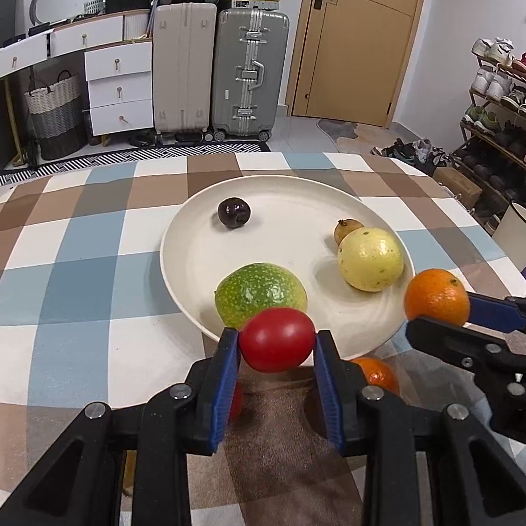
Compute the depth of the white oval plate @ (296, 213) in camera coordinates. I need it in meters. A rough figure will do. 0.28 m
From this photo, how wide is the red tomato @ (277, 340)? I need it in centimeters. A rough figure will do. 3 cm
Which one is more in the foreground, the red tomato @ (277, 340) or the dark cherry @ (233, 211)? the red tomato
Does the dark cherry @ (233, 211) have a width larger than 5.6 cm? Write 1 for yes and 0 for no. 0
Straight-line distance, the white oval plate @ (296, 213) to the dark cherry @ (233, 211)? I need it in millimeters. 67 mm
